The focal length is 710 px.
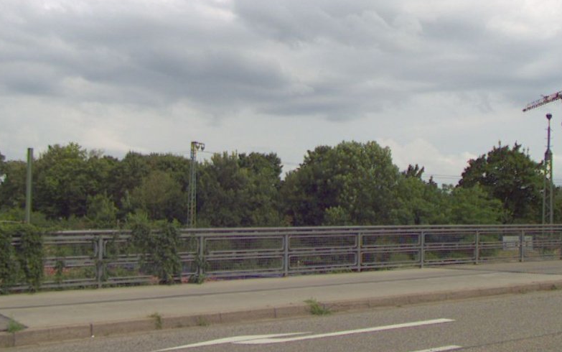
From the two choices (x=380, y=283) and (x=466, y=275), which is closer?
(x=380, y=283)

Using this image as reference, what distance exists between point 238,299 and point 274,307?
2.33 ft

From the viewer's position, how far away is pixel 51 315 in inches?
369

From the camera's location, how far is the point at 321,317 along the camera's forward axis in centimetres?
1067

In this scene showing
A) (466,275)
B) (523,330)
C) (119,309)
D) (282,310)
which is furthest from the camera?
(466,275)

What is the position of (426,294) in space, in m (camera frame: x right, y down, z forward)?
(2.60, 2.06, 12.99)

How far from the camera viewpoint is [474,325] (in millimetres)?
9770

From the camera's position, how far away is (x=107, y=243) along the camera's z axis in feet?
42.5

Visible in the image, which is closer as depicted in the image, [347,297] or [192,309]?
[192,309]

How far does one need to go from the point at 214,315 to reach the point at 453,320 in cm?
344

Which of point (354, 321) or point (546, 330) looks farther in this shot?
point (354, 321)

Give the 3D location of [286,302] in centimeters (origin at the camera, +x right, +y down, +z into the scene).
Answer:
(7, 190, 1111)

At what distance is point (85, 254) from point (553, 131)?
1324 inches

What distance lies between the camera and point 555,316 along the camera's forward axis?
35.3 ft

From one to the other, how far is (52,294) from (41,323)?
288cm

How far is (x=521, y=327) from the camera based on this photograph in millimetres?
9704

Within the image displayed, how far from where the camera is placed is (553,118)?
4062cm

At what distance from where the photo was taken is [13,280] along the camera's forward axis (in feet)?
38.6

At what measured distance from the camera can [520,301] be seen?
12668 millimetres

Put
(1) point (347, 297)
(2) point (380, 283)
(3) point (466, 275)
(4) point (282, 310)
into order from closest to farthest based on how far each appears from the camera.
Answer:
(4) point (282, 310) → (1) point (347, 297) → (2) point (380, 283) → (3) point (466, 275)

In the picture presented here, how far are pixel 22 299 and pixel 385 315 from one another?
18.5ft

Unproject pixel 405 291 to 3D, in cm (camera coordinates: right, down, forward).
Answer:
(218, 197, 1282)

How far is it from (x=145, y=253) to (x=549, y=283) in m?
8.41
